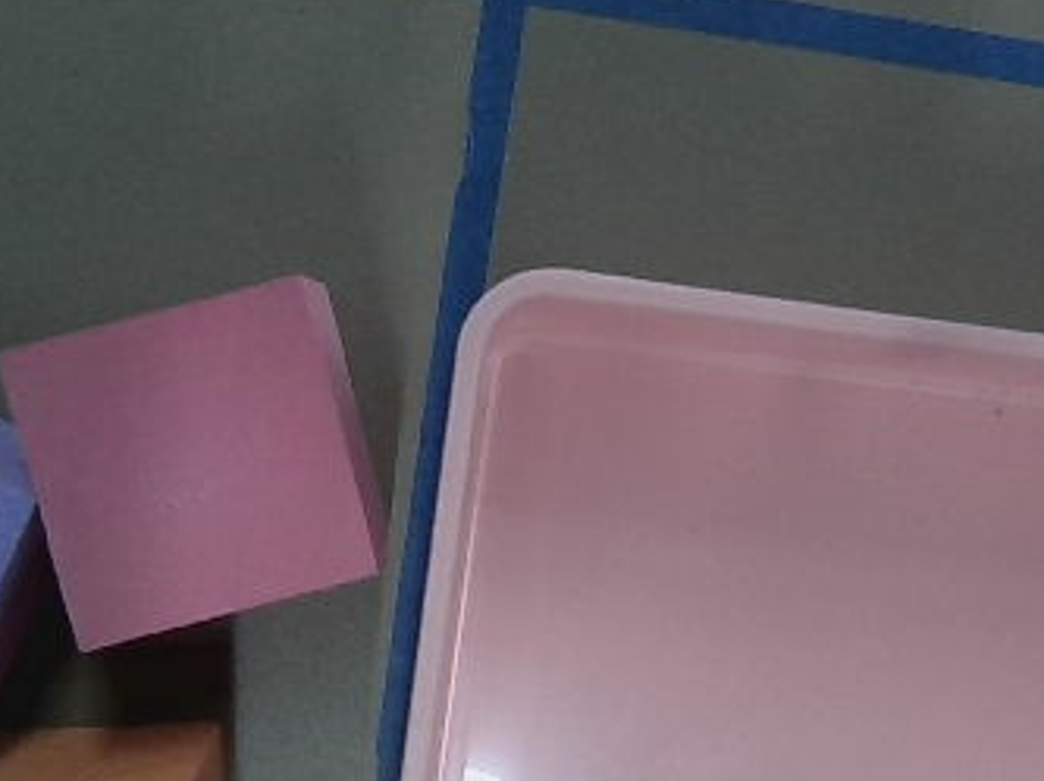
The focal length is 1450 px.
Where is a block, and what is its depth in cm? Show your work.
Pixel: (195, 443)
Opposite edges: (158, 310), (237, 611)
Apparent size = sqrt((237 - 158)^2 + (611 - 310)^2) = 311 px
True size ≈ 6.0 cm
Distance = focal length * true size / apparent size = 1450 * 6.0 / 311 = 28.0 cm
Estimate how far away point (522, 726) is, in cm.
34.7
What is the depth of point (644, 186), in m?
0.33
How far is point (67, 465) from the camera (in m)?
0.28
